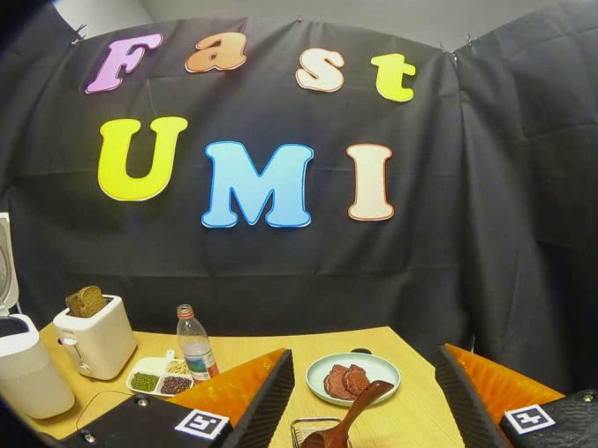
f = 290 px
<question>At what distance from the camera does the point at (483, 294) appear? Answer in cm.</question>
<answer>approx. 70.9 centimetres</answer>
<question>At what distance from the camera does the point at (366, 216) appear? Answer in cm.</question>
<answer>approx. 89.9 centimetres</answer>
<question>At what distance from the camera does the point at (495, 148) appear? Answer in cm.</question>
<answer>approx. 76.8 centimetres</answer>
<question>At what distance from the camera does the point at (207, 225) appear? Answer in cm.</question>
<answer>approx. 84.7 centimetres</answer>
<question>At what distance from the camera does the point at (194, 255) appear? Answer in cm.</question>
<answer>approx. 84.0 centimetres</answer>
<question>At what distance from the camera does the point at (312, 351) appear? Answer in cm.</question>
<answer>approx. 65.9 centimetres</answer>
